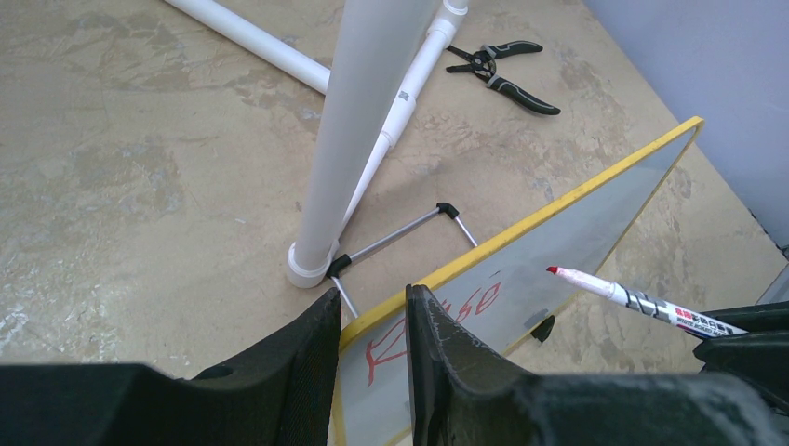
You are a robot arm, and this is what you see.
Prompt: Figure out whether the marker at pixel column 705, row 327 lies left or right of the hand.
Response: right

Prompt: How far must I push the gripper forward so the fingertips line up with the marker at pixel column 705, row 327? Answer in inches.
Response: 0.5

